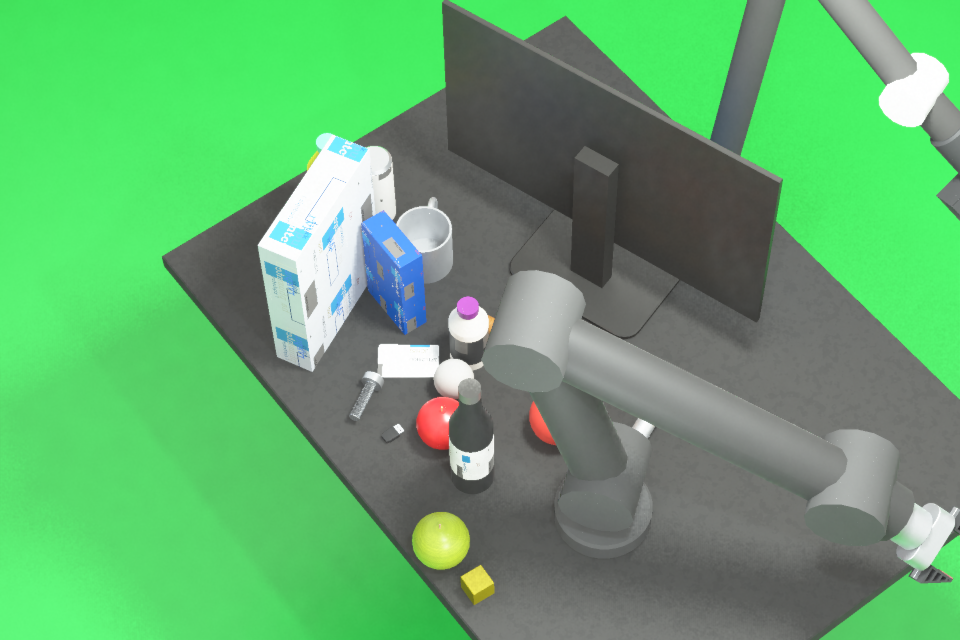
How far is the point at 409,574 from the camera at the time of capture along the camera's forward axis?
372.5 cm

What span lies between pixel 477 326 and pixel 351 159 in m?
0.29

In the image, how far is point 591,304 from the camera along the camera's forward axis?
3.17m

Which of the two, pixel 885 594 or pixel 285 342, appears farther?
pixel 885 594

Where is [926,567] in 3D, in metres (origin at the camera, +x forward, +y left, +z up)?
(2.782, -0.564, -0.313)

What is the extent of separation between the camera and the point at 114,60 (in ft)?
14.26

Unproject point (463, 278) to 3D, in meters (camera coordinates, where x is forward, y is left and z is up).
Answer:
(3.206, 0.024, 0.060)

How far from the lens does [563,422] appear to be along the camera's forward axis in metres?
2.73

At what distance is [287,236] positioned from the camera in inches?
114.56

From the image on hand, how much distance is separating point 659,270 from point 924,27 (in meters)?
1.41

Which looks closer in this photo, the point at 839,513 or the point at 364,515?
the point at 839,513

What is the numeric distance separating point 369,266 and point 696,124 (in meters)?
1.29

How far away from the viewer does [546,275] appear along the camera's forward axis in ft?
8.64

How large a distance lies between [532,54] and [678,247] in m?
0.35

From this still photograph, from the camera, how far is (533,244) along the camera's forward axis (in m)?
3.23

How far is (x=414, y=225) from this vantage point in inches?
126.29

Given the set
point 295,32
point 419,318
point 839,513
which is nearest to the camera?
point 839,513
